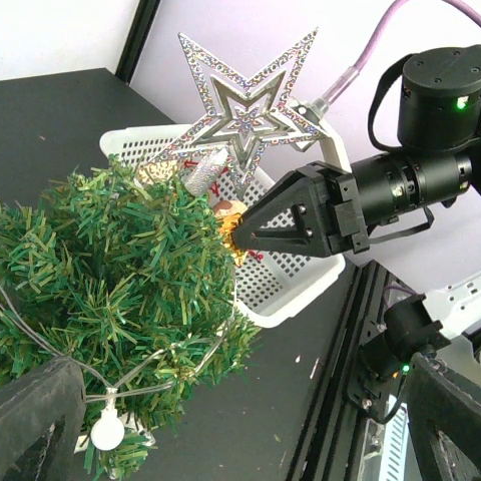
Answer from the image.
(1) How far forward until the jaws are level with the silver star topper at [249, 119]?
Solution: about 119 millimeters
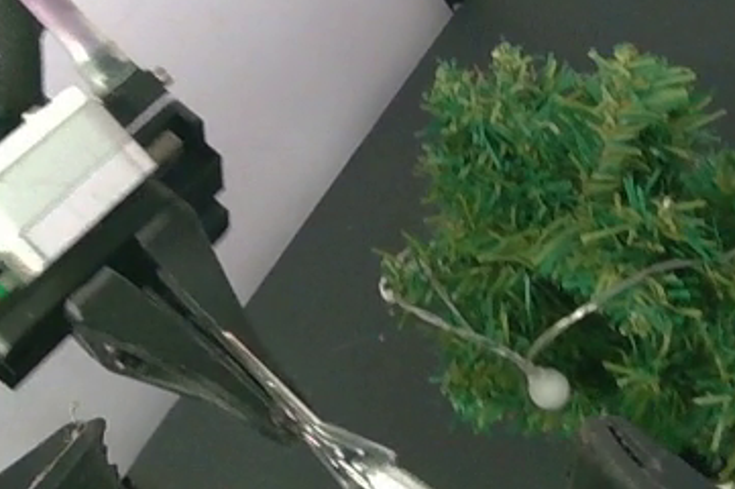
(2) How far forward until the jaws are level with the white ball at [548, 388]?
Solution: about 171 millimeters
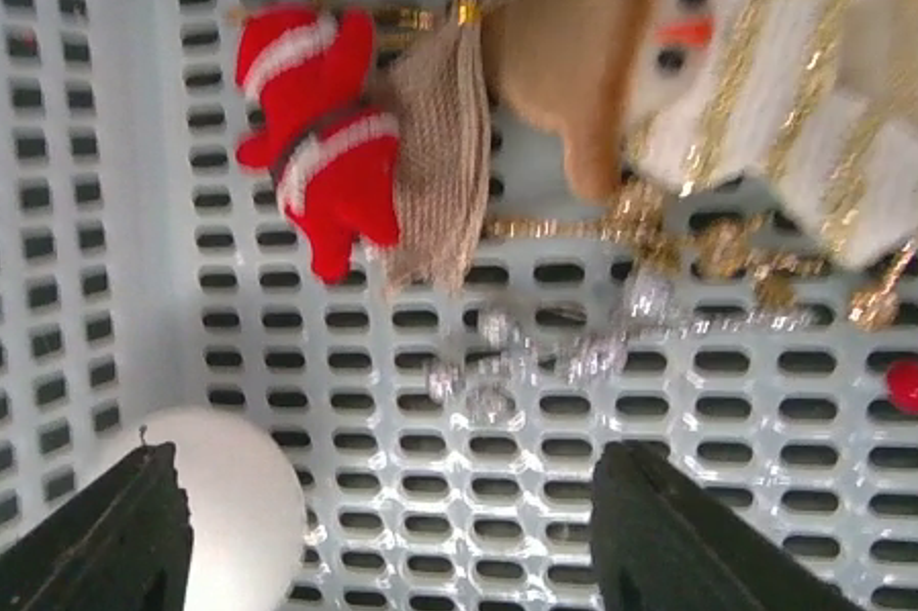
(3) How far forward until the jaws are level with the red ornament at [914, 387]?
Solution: about 41 millimeters
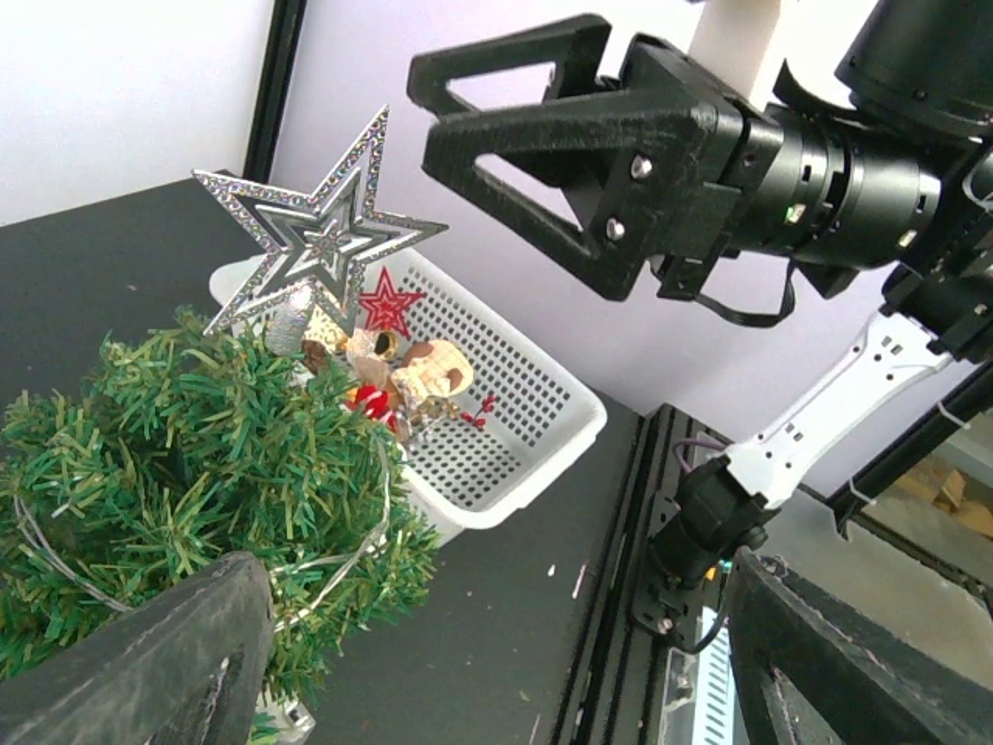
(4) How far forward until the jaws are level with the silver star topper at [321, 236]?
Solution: about 122 millimeters
